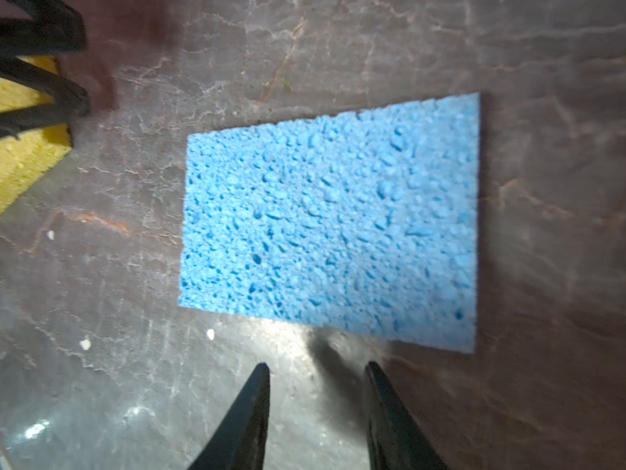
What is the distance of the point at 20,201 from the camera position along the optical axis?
20.2cm

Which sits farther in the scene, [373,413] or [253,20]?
[253,20]

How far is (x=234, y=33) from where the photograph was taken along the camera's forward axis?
135 millimetres

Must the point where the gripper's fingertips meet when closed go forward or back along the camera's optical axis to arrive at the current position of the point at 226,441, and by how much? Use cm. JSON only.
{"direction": "back", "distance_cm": 3.2}

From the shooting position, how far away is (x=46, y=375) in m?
0.184

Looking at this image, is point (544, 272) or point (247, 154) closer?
point (544, 272)

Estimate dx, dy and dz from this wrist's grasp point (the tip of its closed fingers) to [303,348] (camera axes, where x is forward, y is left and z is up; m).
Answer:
(0.022, 0.003, 0.002)

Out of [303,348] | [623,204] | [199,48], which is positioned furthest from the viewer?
[199,48]

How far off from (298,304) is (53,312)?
0.636 feet

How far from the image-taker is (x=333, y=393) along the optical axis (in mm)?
112

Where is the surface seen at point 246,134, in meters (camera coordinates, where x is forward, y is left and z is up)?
(0.117, 0.030, 0.042)

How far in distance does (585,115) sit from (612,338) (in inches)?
2.59

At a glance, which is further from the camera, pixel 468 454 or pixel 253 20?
pixel 253 20

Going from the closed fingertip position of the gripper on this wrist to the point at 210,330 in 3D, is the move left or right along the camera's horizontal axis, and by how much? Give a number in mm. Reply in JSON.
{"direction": "left", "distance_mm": 50}

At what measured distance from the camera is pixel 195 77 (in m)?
0.144

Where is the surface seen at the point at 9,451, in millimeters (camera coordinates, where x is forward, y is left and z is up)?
(196, 223, -149)

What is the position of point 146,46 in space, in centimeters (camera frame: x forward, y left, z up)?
(15.8, 10.2, 10.8)

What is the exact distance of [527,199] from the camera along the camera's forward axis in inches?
3.55

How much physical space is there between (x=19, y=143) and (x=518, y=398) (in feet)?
0.992

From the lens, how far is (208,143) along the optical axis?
13.3cm

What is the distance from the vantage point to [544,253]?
0.290ft

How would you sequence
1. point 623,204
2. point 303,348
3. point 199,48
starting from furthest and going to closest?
point 199,48 → point 303,348 → point 623,204

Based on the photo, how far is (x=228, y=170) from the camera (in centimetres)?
11.6

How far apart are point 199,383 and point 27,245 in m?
0.180

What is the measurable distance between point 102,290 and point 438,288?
0.191 meters

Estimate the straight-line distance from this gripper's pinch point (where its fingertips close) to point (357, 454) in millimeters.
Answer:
41

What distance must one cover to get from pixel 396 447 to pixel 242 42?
165 millimetres
